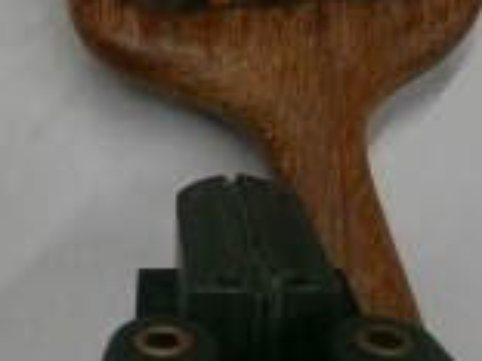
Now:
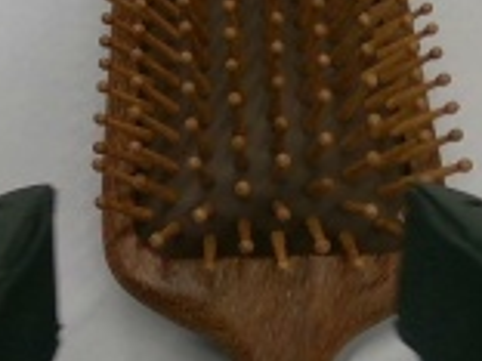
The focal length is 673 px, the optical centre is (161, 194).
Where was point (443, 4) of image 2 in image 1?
out of view
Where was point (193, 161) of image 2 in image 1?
out of view
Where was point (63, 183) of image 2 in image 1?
out of view
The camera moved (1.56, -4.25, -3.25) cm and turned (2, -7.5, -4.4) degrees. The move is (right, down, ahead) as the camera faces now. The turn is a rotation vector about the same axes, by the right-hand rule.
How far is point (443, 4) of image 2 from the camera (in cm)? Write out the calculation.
Match in image 1: out of view, so can't triangulate
Estimated depth ≈ 20.3 cm
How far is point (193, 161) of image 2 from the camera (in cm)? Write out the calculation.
Match in image 1: out of view, so can't triangulate
Estimated depth ≈ 15.5 cm
